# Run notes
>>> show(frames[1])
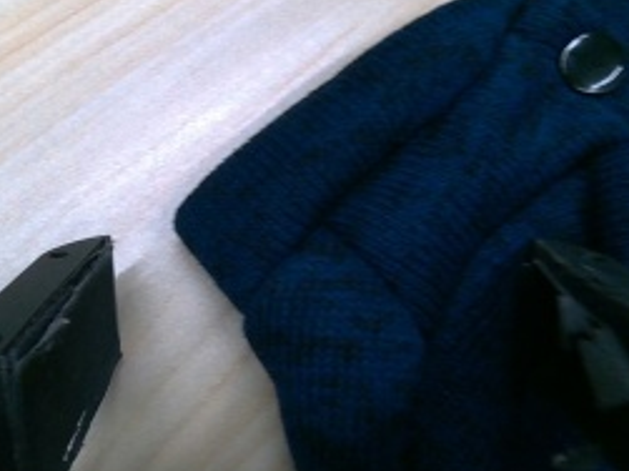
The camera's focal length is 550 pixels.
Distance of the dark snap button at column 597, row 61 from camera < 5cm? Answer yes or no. No.
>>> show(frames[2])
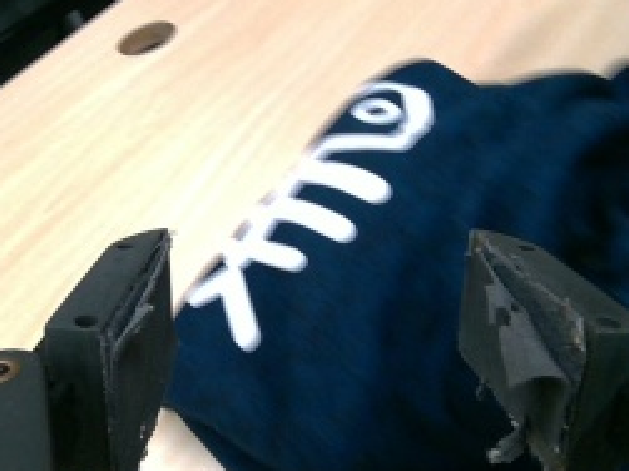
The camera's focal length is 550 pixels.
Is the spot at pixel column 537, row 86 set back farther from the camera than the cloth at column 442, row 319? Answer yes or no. Yes.
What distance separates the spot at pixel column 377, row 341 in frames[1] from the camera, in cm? Roughly 8.0cm from the viewpoint.
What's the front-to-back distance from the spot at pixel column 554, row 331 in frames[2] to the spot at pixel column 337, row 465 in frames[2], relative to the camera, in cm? Something like 8.7cm.
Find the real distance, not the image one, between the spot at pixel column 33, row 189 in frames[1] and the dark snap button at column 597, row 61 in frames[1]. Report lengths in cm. Roughly 11.0cm in a straight line.
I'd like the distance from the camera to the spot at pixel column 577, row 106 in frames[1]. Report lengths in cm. Roughly 10.2cm.
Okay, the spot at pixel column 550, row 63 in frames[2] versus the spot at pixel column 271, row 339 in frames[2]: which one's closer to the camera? The spot at pixel column 271, row 339 in frames[2], by the look of it.
